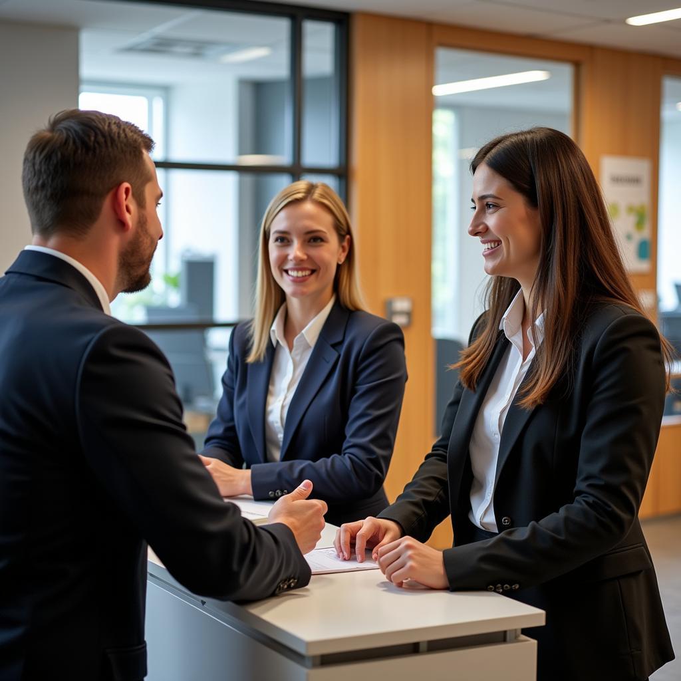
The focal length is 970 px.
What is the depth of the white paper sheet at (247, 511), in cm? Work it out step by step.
Edge pixels: (225, 498), (272, 507)
Real size ≈ 12.3 cm
Apparent size = √((272 − 225)² + (507 − 498)²) = 48 px
Distance = focal length × real size ÷ apparent size = 970 × 12.3 ÷ 48 = 248.6 cm
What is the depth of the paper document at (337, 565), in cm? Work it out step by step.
Edge pixels: (306, 562), (371, 555)
Real size ≈ 13.4 cm
Apparent size = √((371 − 306)² + (562 − 555)²) = 65 px
Distance = focal length × real size ÷ apparent size = 970 × 13.4 ÷ 65 = 200.0 cm
